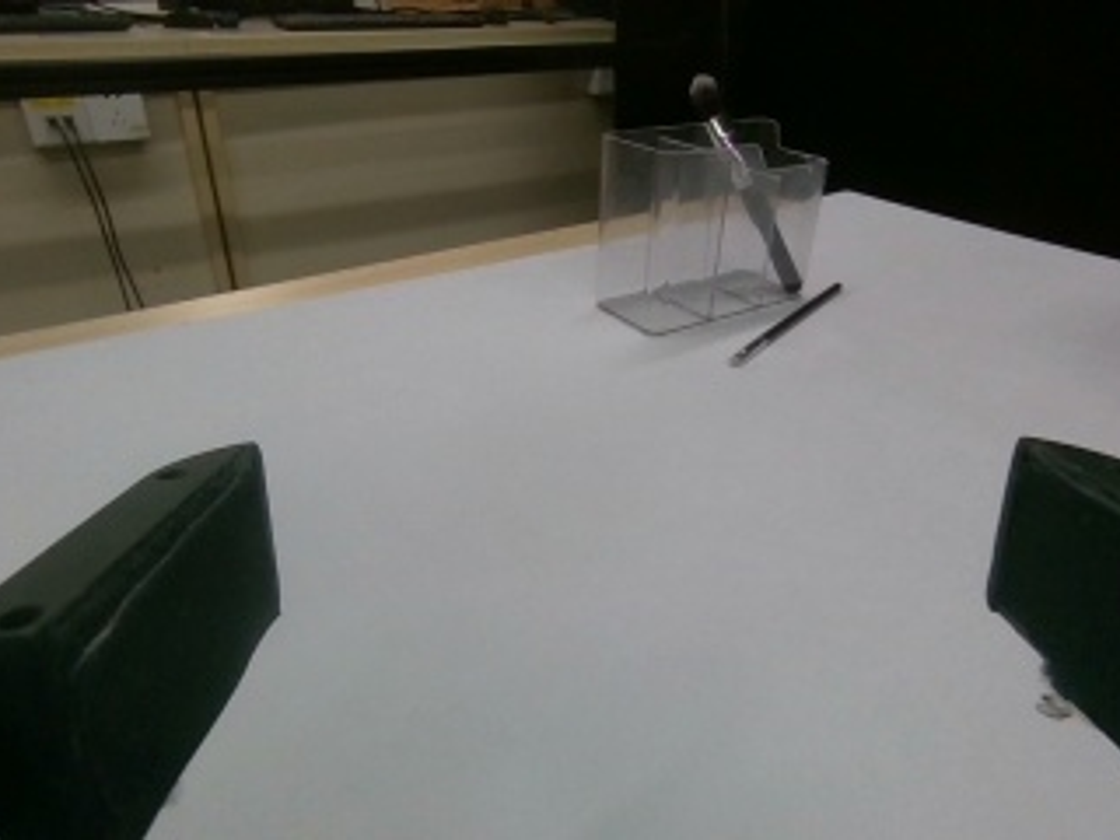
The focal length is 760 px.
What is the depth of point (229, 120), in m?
1.39
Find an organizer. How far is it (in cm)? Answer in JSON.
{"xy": [708, 218], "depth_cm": 40.6}
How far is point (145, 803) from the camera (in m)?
0.07
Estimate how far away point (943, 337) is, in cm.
43.6
